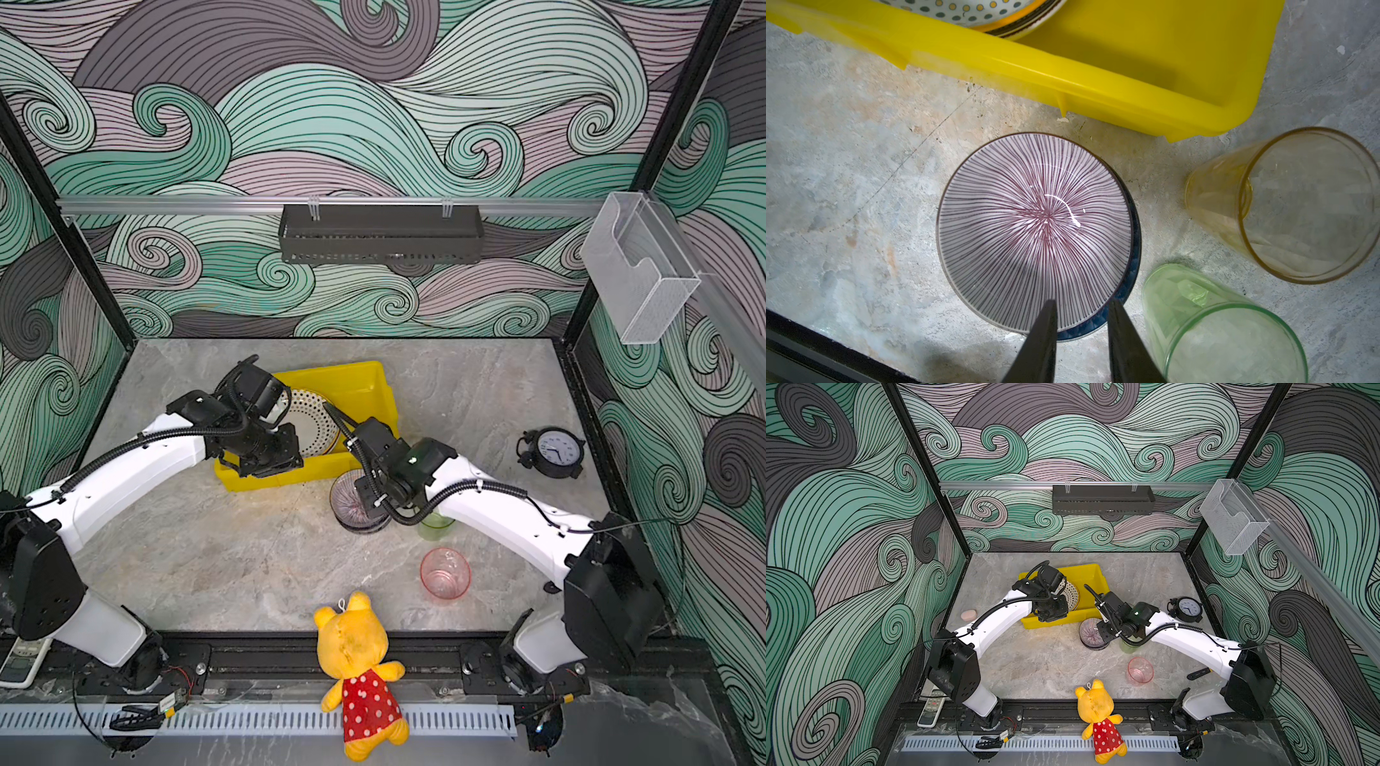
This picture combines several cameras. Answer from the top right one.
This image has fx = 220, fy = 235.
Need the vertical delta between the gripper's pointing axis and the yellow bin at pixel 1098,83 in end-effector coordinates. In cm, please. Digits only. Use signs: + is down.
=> -8.3
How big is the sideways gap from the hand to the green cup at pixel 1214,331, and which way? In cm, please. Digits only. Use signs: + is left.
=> -7.7
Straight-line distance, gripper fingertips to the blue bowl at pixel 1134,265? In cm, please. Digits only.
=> 4.7
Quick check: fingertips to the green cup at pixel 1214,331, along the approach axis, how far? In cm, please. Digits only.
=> 1.4
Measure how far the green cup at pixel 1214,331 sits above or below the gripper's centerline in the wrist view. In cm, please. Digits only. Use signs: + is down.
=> +3.7
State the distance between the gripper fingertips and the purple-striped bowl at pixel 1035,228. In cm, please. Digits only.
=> 8.6
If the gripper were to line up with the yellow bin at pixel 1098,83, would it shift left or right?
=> right
